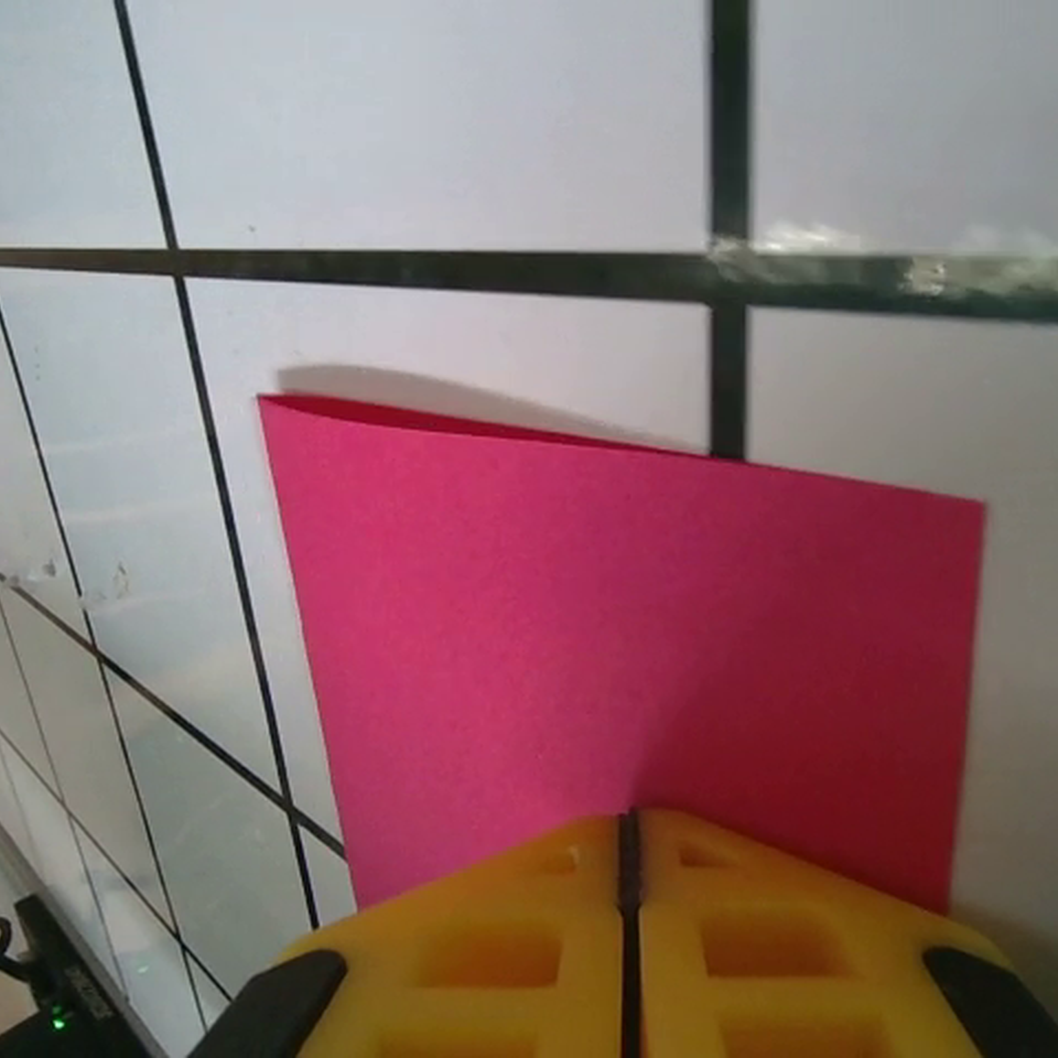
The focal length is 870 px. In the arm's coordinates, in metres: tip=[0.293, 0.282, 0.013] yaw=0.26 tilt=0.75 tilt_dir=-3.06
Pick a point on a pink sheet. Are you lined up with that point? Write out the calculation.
Pink sheet: pixel (560, 629)
Spot straight below the gripper: (649, 846)
Error right in the picture ≈ -0.008 m
Error up in the picture ≈ 0.025 m
Picture right, in the arm's axes = (cos(yaw), sin(yaw)) = (cos(0.26), sin(0.26)) = (0.966, 0.257)
Picture up, in the arm's axes = (-sin(yaw), cos(yaw)) = (-0.257, 0.966)
Move = error right × picture right + error up × picture up = -0.008 × (0.966, 0.257) + 0.025 × (-0.257, 0.966) = (-0.014, 0.022) m
Target = tip + move = (0.293, 0.282) + (-0.014, 0.022) = (0.279, 0.304) m
Length of the move = √((-0.014)² + 0.022²) = 0.026 m
Lined up (within 0.02 m)? 0.026 ≥ 0.02, so no
